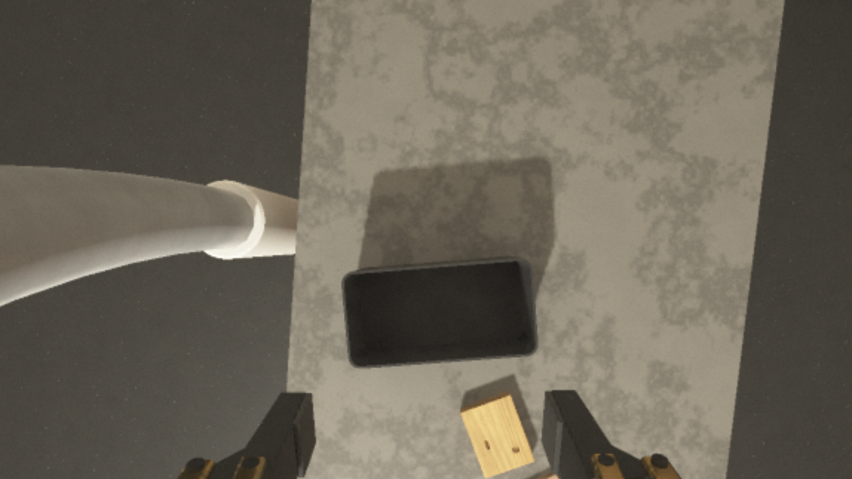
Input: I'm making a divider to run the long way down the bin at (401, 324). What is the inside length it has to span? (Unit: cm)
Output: 19.0
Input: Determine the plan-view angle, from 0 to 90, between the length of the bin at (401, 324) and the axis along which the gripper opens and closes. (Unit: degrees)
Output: 4
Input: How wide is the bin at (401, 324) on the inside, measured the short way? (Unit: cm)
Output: 9.5
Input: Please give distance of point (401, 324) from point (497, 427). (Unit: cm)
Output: 16.5
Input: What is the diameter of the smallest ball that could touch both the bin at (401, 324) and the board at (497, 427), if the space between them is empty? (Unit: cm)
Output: 5.9
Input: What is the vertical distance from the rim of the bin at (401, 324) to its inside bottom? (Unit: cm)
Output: 7.8
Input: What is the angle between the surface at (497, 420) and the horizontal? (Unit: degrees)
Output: 0
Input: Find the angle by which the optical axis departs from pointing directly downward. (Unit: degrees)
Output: 2
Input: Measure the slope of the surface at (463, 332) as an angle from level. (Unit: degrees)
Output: 0
